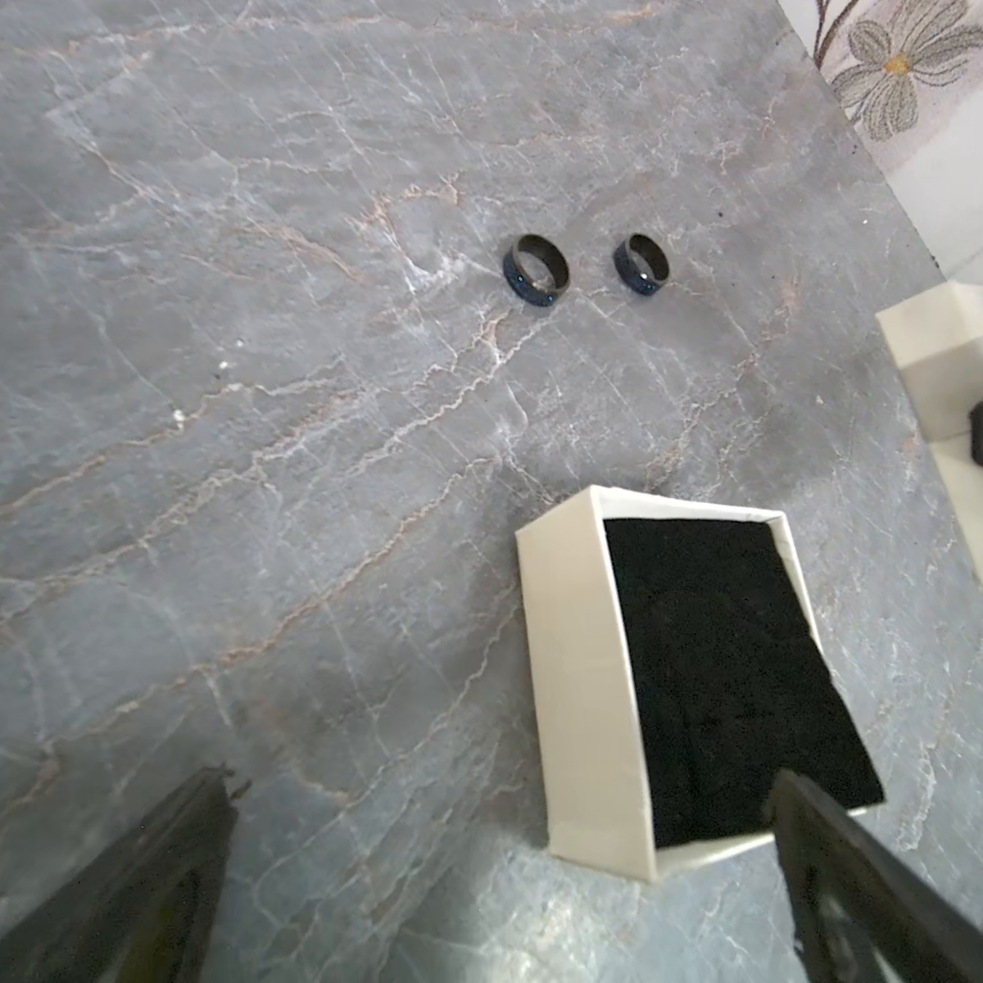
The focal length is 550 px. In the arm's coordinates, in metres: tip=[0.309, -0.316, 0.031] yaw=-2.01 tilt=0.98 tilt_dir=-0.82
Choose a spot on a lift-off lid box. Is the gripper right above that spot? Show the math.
Lift-off lid box: pixel (580, 681)
Where the gripper would land: (432, 786)
Gap right in the picture ~ 0.025 m
Gap up in the picture ~ 0.020 m
Picture right, in the arm's axes = (cos(yaw), sin(yaw)) = (cos(-2.01), sin(-2.01)) = (-0.425, -0.905)
Picture up, in the arm's axes = (-sin(yaw), cos(yaw)) = (0.905, -0.425)
Move = gap right * picture right + gap up * picture up = 0.025 * (-0.425, -0.905) + 0.020 * (0.905, -0.425) = (0.007, -0.031) m
New position = tip + move = (0.309, -0.316) + (0.007, -0.031) = (0.316, -0.347) m
Distance to move = sqrt(0.007**2 + (-0.031)**2) = 0.032 m
Lined up (within 0.02 m)? 0.032 >= 0.02, so no
